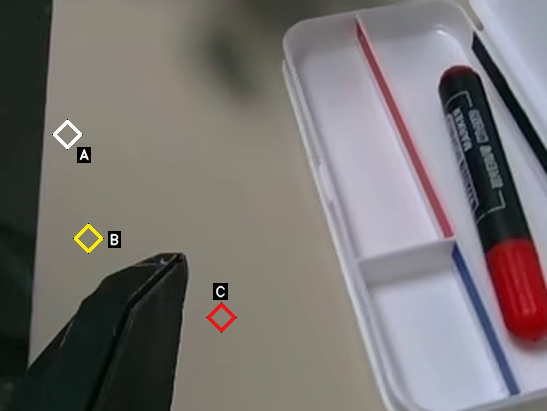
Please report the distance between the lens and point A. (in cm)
30.2 centimeters

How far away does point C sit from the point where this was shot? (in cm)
23.5 centimeters

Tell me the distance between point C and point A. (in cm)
12.0 centimeters

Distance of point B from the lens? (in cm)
26.4 centimeters

